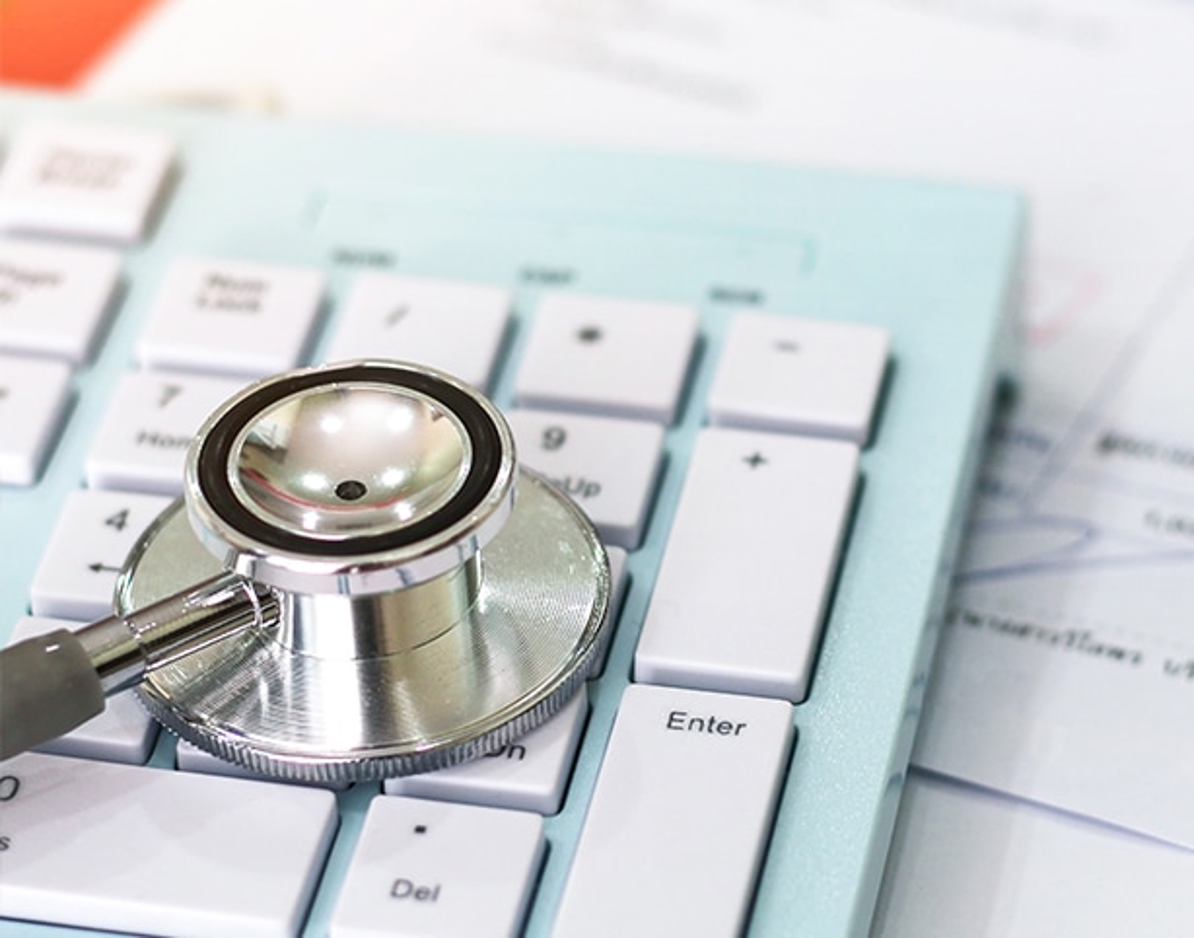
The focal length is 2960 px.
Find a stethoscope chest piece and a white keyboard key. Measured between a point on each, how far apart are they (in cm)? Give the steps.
Stethoscope chest piece: at (370, 580), depth ≈ 25.9 cm
White keyboard key: at (749, 565), depth ≈ 29.2 cm
Offset in the image plane ≈ 3.5 cm
Depth offset = 29.2 - 25.9 = 3.3 cm
Distance = √(offset in the image plane² + depth offset²) = √(3.5² + 3.3²) = 4.8 cm
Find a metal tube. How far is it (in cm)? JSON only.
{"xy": [174, 627], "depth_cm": 27.1}
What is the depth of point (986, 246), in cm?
33.7
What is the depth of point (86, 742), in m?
0.275
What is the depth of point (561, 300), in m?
0.328
